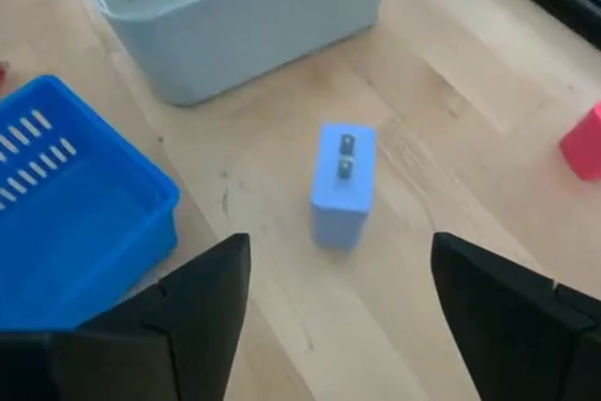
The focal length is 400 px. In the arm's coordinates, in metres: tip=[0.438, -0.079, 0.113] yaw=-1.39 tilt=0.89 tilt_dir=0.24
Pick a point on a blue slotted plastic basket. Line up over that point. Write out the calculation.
Blue slotted plastic basket: pixel (40, 202)
Going straight down, the gripper lands at: (336, 323)
Offset right in the image: about -0.171 m
Offset up in the image: about 0.066 m
Image right, in the arm's axes = (cos(yaw), sin(yaw)) = (cos(-1.39), sin(-1.39)) = (0.180, -0.984)
Image up, in the arm's axes = (-sin(yaw), cos(yaw)) = (0.984, 0.180)
Move = offset right * image right + offset up * image up = -0.171 * (0.180, -0.984) + 0.066 * (0.984, 0.180) = (0.034, 0.180) m
Target = tip + move = (0.438, -0.079) + (0.034, 0.180) = (0.472, 0.101) m
Length of the move = sqrt(0.034^2 + 0.180^2) = 0.183 m
Already lined up (within 0.02 m)? 0.183 >= 0.02, so no
